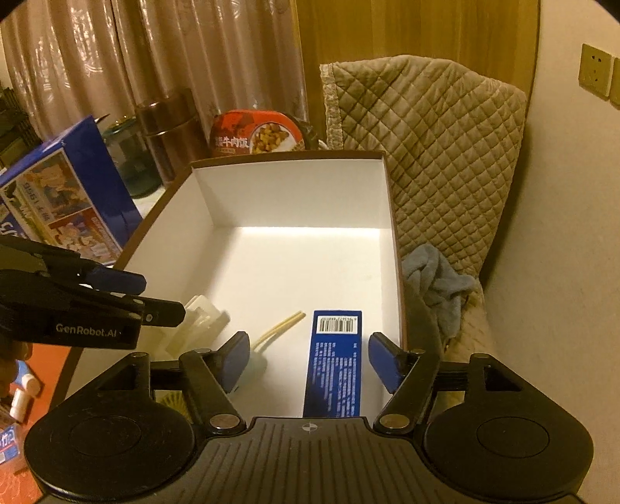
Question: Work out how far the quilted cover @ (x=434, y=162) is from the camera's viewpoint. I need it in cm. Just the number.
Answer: 50.4

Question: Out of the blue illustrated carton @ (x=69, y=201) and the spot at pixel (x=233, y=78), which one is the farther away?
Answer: spot at pixel (x=233, y=78)

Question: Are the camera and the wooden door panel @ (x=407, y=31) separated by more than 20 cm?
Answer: yes

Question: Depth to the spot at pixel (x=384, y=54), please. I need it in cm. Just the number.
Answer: 40.7

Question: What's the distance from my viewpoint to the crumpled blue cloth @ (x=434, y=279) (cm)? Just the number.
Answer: 57.4

